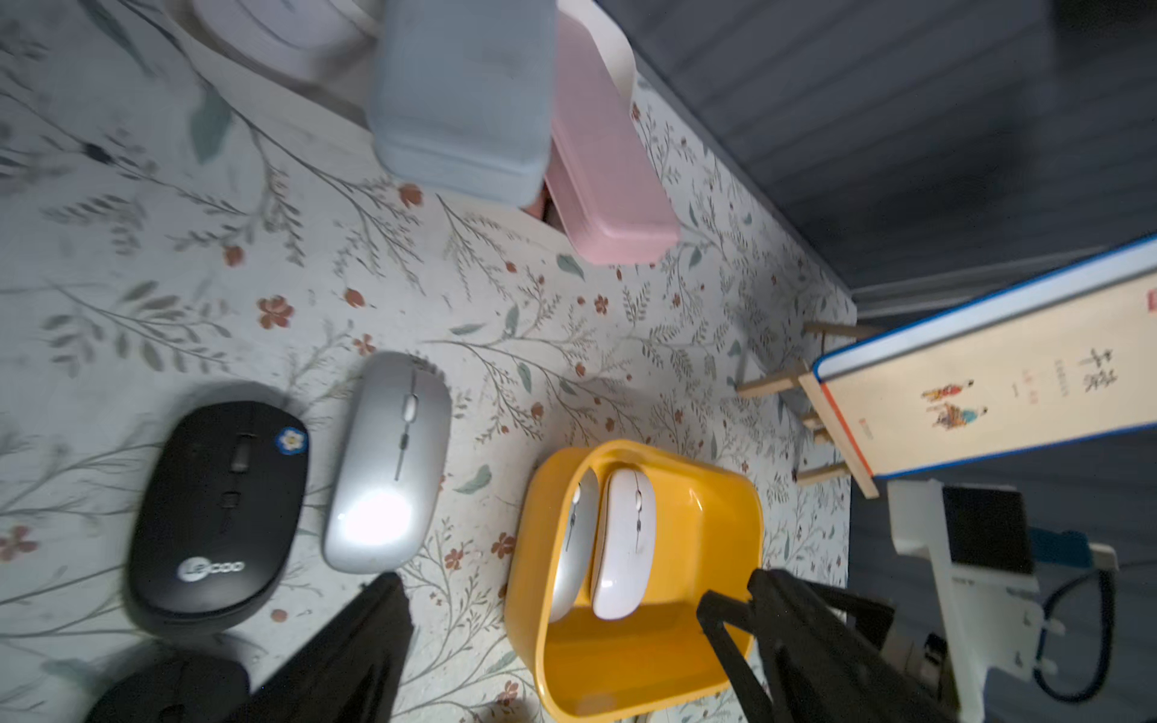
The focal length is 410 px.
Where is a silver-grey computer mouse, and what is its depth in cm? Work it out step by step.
Pixel: (383, 498)
Endpoints: (343, 455), (440, 478)
Apparent span = √((440 - 343)² + (478 - 455)²) = 100 px
Physical span ≈ 5.3 cm
Distance = focal length · physical span / apparent span = 410 · 5.3 / 100 = 21.7 cm
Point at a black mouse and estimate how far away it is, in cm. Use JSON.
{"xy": [219, 513], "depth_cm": 17.6}
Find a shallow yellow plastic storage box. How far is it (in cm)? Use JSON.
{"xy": [612, 669], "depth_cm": 29.8}
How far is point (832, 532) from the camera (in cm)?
62.5
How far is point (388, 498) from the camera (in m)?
0.23
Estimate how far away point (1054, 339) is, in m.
0.35
